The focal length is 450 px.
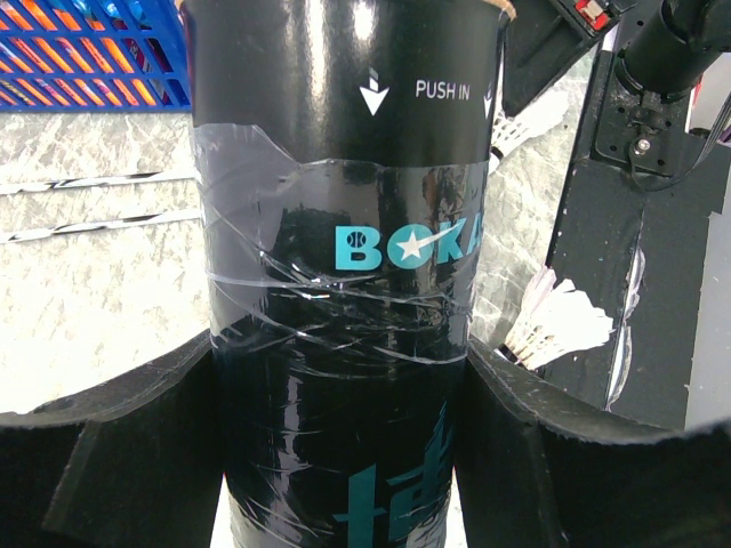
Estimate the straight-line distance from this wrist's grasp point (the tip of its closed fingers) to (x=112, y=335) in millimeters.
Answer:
262

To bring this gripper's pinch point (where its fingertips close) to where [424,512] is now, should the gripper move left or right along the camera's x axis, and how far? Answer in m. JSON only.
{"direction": "right", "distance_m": 0.020}

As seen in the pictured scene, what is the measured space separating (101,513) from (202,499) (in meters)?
0.042

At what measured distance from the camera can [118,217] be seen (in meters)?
0.362

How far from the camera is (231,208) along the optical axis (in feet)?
0.263

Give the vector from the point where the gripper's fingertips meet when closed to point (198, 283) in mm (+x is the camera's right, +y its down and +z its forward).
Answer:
(-122, -12, 196)

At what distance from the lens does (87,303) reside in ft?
1.120

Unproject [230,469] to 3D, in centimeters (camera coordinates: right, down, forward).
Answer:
(-3.2, 4.6, 10.6)

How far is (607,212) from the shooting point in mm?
360

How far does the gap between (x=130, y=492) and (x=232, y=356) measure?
2.9 cm

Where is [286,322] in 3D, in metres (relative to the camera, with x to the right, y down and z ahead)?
(-0.014, 0.008, 0.081)

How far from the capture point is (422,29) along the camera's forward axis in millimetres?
67

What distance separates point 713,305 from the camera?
33.6 cm

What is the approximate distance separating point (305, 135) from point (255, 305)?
32 millimetres

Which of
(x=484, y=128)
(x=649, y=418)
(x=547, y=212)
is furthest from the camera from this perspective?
(x=547, y=212)

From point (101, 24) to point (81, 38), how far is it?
0.058ft

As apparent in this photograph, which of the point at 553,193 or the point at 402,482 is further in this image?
the point at 553,193

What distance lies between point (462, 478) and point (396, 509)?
0.098 feet

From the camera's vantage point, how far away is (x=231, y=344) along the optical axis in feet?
0.299

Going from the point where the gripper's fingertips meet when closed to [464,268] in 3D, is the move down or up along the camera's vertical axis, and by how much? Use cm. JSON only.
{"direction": "up", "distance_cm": 1.9}

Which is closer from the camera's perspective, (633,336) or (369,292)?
(369,292)

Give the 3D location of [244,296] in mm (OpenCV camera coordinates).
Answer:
(-22, 4, 84)

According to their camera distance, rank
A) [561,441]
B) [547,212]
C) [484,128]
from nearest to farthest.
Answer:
[561,441]
[484,128]
[547,212]

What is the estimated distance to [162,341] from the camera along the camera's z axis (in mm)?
333

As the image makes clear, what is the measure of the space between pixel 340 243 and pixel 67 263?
0.359 m

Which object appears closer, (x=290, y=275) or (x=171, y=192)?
(x=290, y=275)

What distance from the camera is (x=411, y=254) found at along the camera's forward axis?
7.8 centimetres
